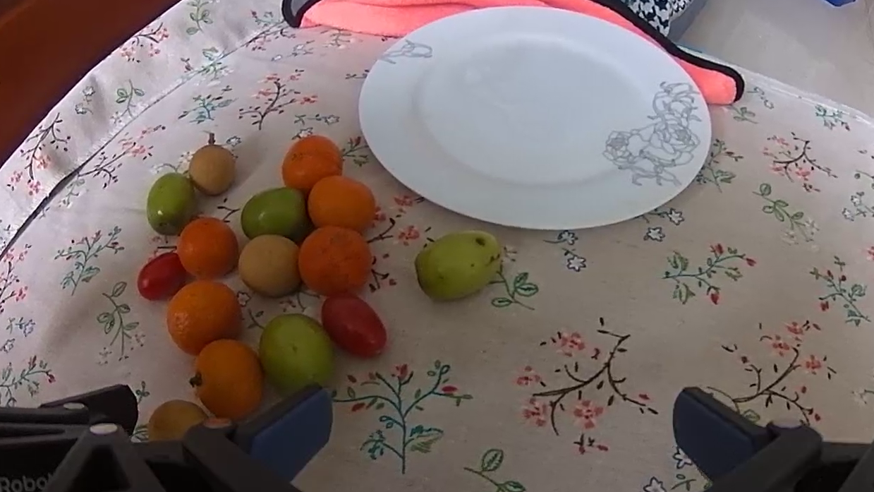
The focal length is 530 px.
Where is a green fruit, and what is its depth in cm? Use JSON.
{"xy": [456, 265], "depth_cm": 21.1}
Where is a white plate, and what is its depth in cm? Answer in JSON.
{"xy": [515, 116], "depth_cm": 29.6}
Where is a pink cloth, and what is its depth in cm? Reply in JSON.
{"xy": [369, 7], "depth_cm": 35.1}
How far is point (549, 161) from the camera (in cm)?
27.6
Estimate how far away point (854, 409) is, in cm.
20.5
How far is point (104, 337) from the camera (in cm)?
20.4
